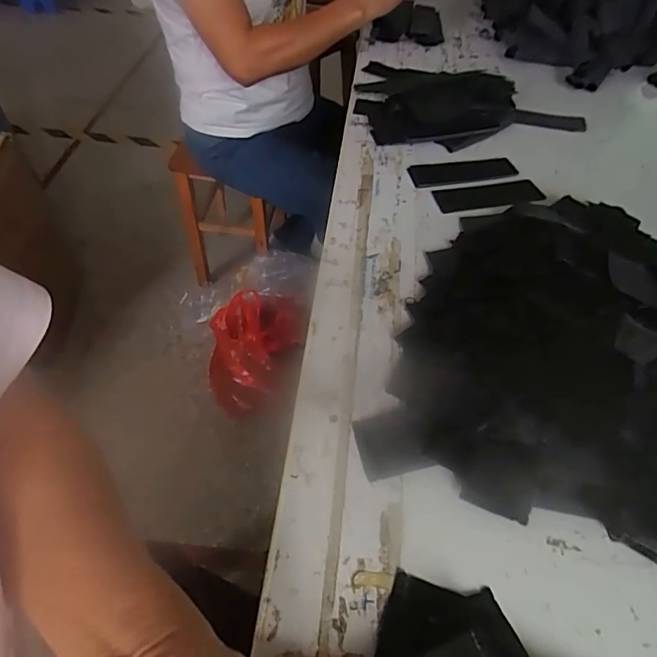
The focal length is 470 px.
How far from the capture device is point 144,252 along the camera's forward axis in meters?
1.663

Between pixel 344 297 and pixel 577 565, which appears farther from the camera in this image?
pixel 344 297

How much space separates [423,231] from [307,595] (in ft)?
1.385

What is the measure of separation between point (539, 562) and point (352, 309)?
283mm

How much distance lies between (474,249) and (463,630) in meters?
0.375

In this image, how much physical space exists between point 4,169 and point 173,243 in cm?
51.2

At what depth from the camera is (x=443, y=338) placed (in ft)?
1.495

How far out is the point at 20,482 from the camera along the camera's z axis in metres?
0.223

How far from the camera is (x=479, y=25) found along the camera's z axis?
0.994 m

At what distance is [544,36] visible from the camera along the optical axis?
34.49 inches

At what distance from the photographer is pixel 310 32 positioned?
818mm

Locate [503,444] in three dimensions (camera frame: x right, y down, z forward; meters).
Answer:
(0.143, 0.095, 0.383)

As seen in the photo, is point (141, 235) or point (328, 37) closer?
point (328, 37)

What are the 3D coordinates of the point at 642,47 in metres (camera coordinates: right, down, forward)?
(0.555, -0.497, 0.830)

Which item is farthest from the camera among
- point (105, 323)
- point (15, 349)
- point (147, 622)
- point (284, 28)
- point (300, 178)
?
point (105, 323)

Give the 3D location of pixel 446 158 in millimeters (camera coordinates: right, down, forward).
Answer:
(175, -251, 693)

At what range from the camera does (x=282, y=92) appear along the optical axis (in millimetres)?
1018

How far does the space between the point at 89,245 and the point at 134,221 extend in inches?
7.07

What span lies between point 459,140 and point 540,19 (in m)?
0.368

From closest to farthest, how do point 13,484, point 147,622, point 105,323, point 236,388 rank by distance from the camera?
point 147,622 < point 13,484 < point 236,388 < point 105,323

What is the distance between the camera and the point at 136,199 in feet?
5.824

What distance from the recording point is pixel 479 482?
38.1 cm
